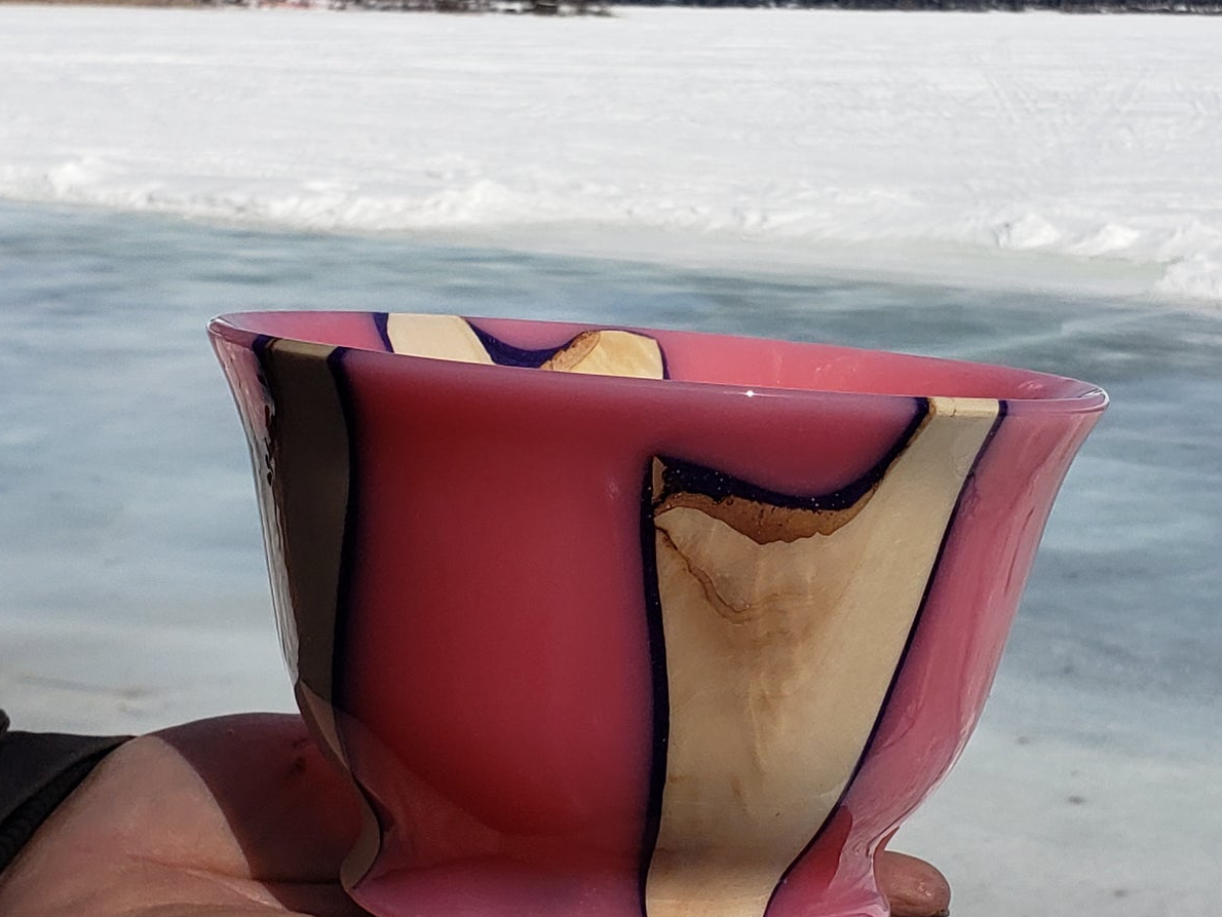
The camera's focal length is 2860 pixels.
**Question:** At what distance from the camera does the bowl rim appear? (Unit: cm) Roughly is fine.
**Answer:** 48 cm

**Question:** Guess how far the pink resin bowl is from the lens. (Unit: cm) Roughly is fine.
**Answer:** 47 cm

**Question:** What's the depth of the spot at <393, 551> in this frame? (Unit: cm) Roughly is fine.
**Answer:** 48 cm

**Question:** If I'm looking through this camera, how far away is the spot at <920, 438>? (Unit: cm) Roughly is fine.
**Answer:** 46 cm

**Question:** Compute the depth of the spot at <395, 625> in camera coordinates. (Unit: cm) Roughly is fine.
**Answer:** 49 cm

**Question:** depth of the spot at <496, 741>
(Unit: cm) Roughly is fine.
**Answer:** 48 cm

